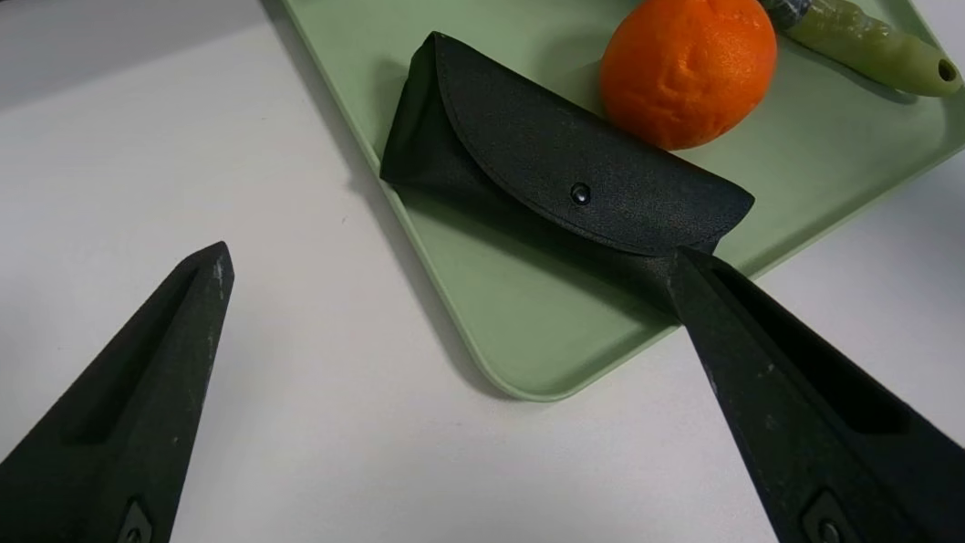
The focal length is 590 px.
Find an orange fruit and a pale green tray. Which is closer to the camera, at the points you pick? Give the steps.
Orange fruit: pixel (689, 58), depth: about 25.2 cm
Pale green tray: pixel (835, 140), depth: about 34.8 cm
Depths: 25.2 < 34.8
Closer to the camera: orange fruit
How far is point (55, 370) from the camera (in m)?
0.232
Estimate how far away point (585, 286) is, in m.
0.288
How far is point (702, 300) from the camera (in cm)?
10.9
